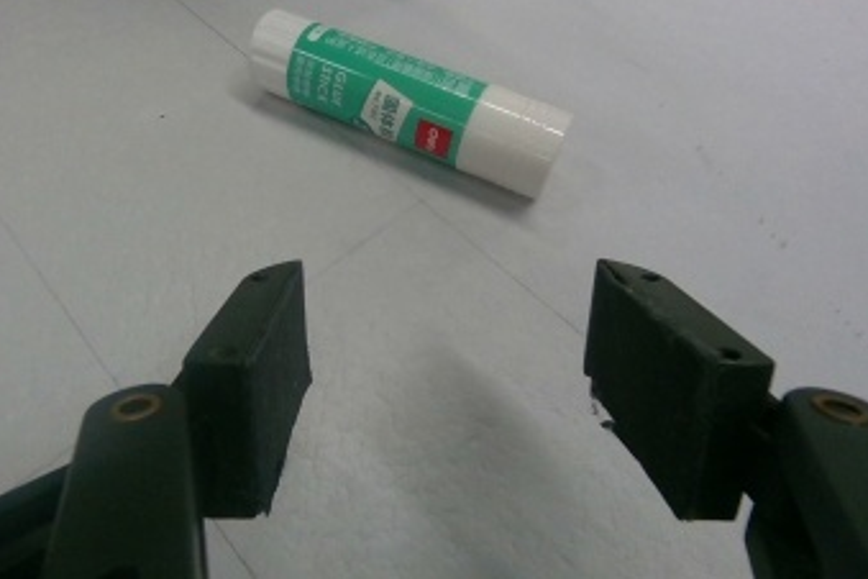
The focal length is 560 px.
From the viewpoint of this photo, the glue stick near (457, 119) is 15.2 centimeters away.
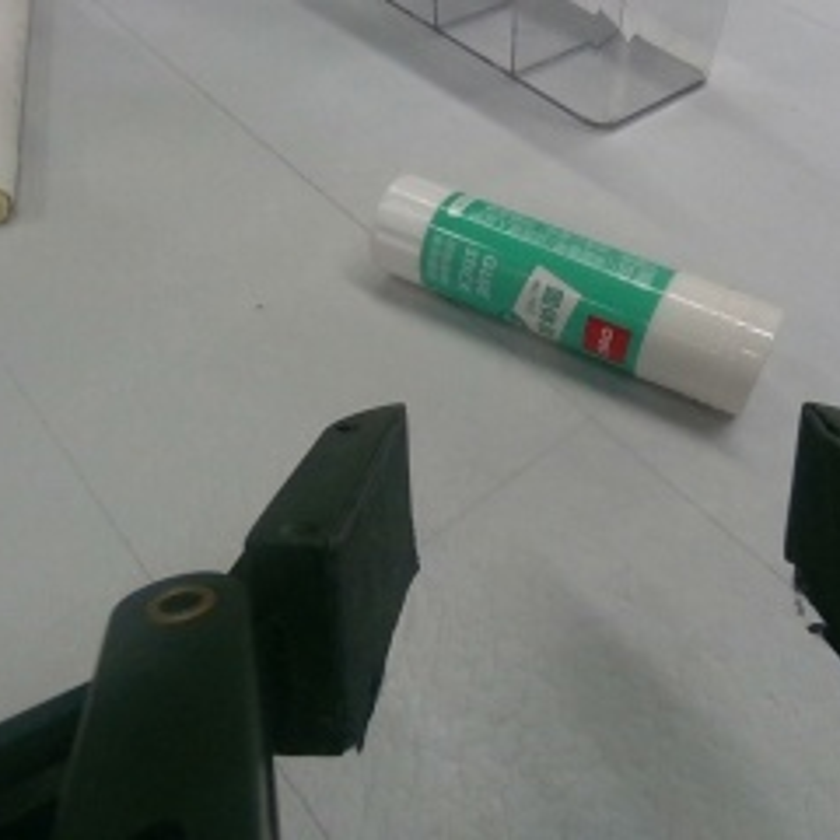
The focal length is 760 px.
From the viewpoint of this photo, the glue stick near (624, 309) is 16.5 centimeters away.
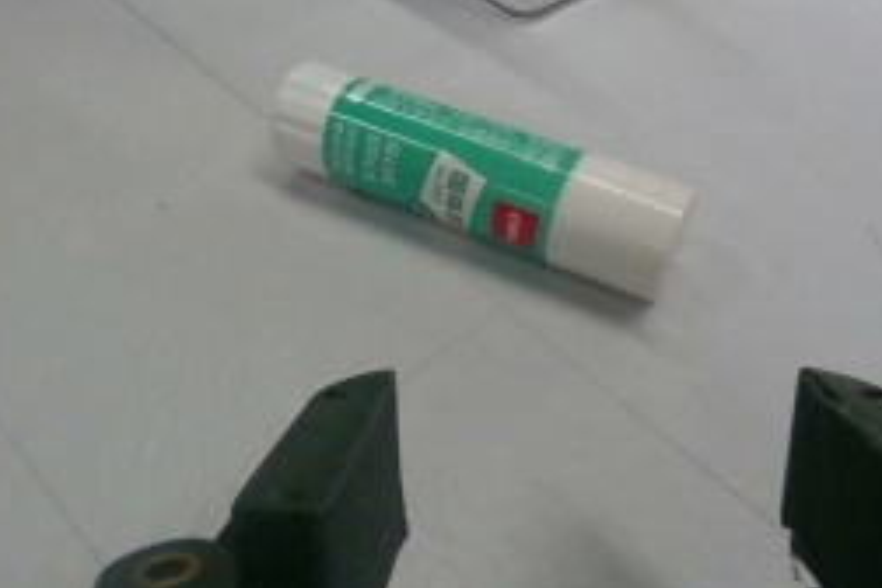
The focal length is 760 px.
From the viewpoint of this photo, the glue stick near (582, 211) is 15.8 centimeters away.
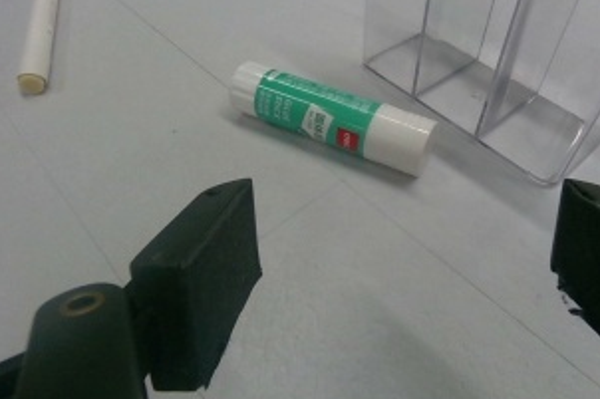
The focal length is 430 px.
From the viewpoint of this photo, the white ribbed cap near (251, 70) is 20.1 centimeters away.
